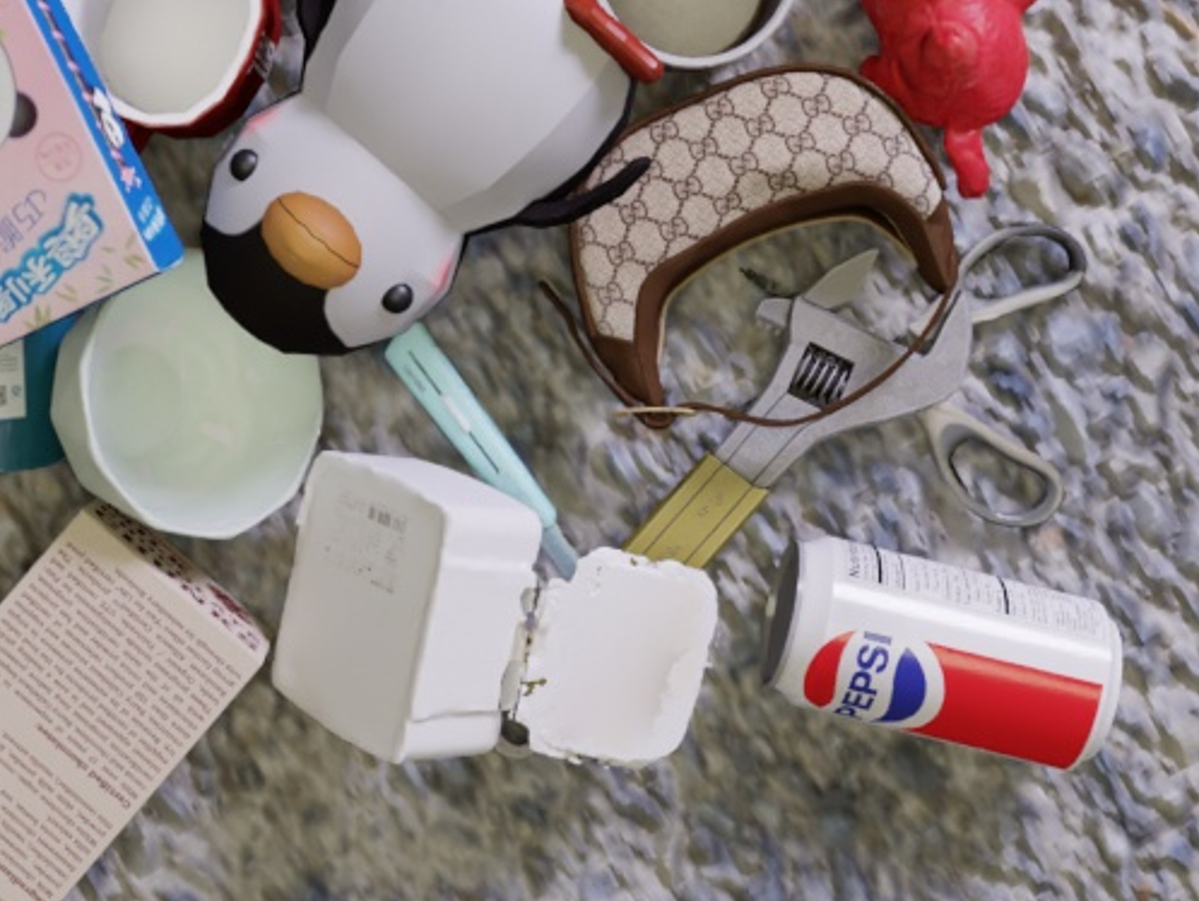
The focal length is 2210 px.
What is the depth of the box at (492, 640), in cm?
89.3
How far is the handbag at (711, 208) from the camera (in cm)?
90.7
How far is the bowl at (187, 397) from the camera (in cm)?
90.8
